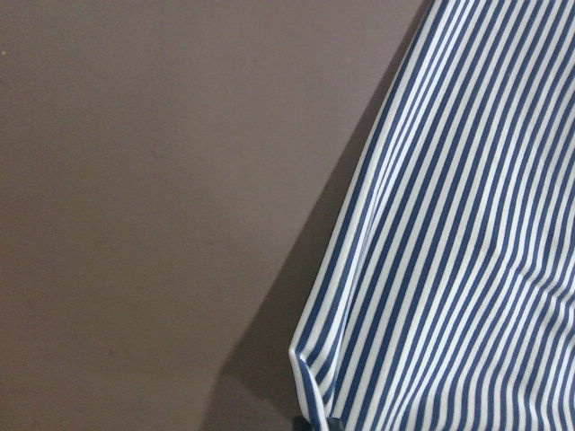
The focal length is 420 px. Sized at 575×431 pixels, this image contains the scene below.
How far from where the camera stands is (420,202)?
0.660 feet

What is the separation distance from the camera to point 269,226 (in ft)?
0.621

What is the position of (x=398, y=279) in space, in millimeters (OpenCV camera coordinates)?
(51, 29, 194)

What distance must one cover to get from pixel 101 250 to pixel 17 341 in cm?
4.8

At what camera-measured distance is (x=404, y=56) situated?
207 millimetres

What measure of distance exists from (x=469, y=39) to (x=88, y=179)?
0.198 meters

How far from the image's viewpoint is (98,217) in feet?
0.582

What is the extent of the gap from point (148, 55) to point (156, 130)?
0.113 ft

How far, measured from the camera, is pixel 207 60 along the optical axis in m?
0.190

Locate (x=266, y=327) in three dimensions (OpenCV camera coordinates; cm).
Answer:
(-1.0, 4.9, 18.5)

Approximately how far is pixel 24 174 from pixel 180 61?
0.269ft

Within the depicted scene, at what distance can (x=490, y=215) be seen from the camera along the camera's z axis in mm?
207

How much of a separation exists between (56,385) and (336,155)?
0.509 ft

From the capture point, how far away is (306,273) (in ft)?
0.624

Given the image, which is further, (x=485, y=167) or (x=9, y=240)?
(x=485, y=167)

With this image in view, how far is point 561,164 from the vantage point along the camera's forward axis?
21.9cm

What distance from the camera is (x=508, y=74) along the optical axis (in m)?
0.220

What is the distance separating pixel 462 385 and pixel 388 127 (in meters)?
0.128

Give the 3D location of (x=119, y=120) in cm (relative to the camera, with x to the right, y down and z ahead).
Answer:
(-7.3, -4.2, 18.2)

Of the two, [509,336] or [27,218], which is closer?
[27,218]

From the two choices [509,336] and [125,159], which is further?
[509,336]
